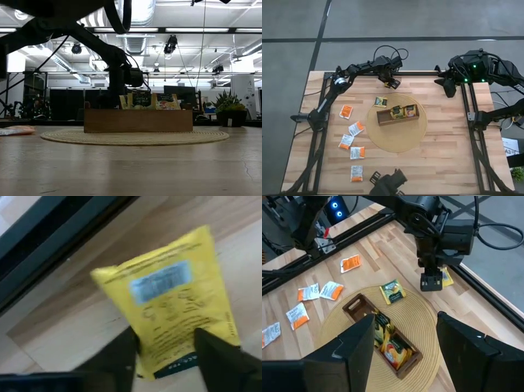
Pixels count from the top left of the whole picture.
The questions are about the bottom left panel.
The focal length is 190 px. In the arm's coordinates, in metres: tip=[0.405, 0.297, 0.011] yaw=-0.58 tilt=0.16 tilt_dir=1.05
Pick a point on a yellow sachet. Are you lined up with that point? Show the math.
Yellow sachet: pixel (166, 298)
Spot straight below the gripper: (168, 335)
Gap right in the image ≈ -0.003 m
Gap up in the image ≈ 0.026 m
Image right, in the arm's axes = (cos(yaw), sin(yaw)) = (cos(-0.58), sin(-0.58)) = (0.836, -0.548)
Image up, in the arm's axes = (-sin(yaw), cos(yaw)) = (0.548, 0.836)
Move = gap right × image right + gap up × image up = -0.003 × (0.836, -0.548) + 0.026 × (0.548, 0.836) = (0.012, 0.023) m
New position = tip + move = (0.405, 0.297) + (0.012, 0.023) = (0.417, 0.320) m
Distance to move = √(0.012² + 0.023²) = 0.026 m
Lined up (within 0.02 m)? 0.026 ≥ 0.02, so no
